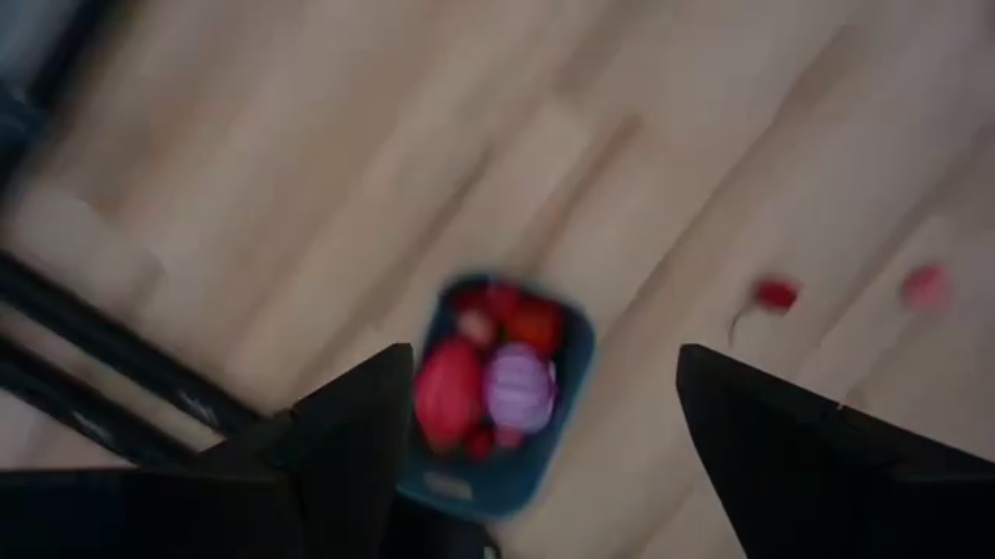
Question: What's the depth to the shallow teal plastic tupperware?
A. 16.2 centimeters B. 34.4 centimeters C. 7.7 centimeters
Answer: B.

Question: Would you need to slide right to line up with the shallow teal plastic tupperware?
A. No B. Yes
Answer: A.

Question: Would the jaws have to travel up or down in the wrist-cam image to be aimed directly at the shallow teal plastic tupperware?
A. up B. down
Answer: B.

